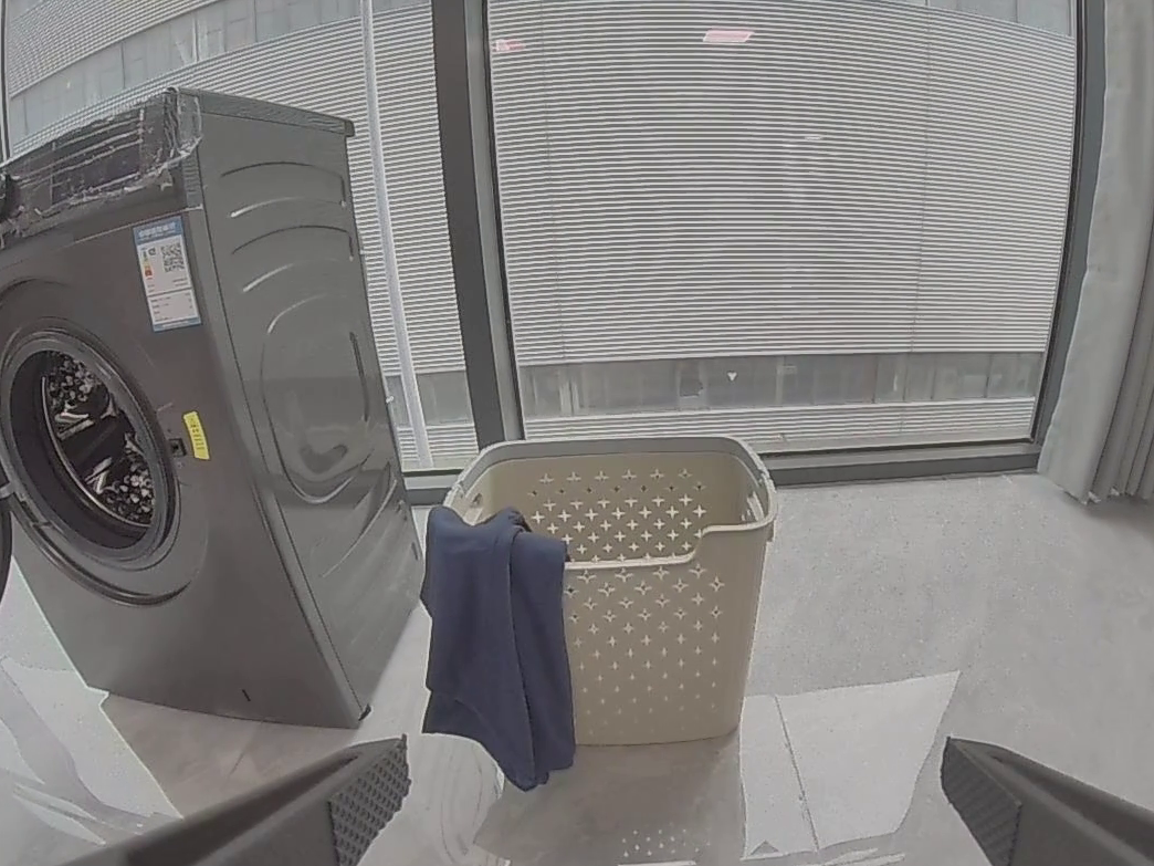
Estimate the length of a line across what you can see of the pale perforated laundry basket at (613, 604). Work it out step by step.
Physical span: about 41.8 cm
Opposite edges: (608, 438), (618, 743)
Apparent span = sqrt((618 - 608)^2 + (743 - 438)^2) = 305 px
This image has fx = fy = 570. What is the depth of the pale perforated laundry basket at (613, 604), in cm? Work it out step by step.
Depth = focal length * physical span / apparent span = 570 * 41.8 / 305 = 78.1 cm
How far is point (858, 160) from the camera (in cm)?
117.9
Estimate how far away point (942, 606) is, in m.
0.96
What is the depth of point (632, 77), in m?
1.07
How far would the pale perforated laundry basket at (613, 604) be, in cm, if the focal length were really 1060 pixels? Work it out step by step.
Depth = focal length * physical span / apparent span = 1060 * 41.8 / 305 = 145.3 cm
